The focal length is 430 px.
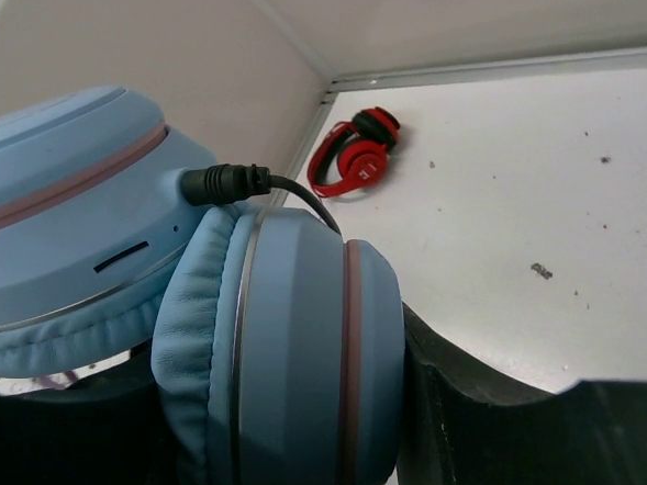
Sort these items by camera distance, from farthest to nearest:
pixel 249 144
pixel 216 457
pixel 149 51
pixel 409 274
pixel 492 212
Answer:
pixel 249 144 > pixel 149 51 > pixel 409 274 > pixel 492 212 > pixel 216 457

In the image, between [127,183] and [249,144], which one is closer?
[127,183]

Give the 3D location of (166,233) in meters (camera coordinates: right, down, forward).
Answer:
(-0.038, -0.002, 0.106)

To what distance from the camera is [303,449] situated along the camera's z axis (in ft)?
0.262

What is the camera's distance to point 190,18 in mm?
819

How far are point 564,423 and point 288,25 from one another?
1036mm

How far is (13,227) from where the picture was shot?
9.8 centimetres

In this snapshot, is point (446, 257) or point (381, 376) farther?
point (446, 257)

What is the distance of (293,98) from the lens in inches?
39.72

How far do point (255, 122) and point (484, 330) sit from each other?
0.658m

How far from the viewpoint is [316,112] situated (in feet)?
3.442

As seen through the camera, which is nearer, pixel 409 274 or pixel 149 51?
pixel 409 274

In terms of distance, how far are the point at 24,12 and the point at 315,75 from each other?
57.7 centimetres

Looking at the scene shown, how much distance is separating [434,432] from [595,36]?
728mm

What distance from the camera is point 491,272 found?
58.0 cm

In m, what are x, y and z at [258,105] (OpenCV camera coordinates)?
(-0.142, -0.300, 0.952)

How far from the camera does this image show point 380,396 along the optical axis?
3.39 inches

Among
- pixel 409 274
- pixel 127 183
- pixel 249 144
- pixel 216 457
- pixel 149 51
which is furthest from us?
pixel 249 144

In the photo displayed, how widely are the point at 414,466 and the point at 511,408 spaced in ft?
0.197

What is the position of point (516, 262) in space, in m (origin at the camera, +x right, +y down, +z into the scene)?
(0.256, 0.027, 0.565)

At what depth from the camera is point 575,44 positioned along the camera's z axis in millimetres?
637

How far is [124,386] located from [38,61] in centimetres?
79.8

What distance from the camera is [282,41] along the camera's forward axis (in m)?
0.961
